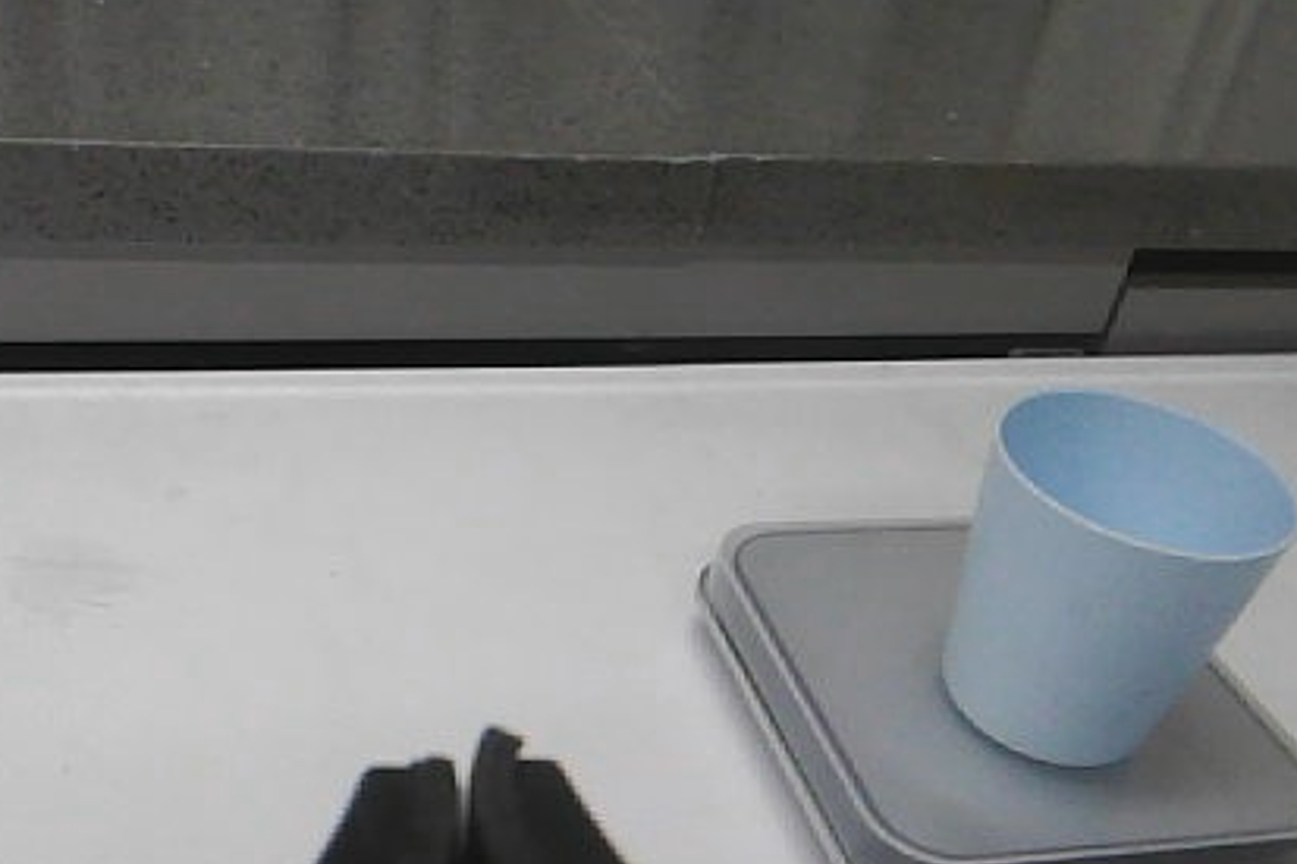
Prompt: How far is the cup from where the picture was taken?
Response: 39 centimetres.

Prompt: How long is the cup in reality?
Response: Maybe 10 centimetres.

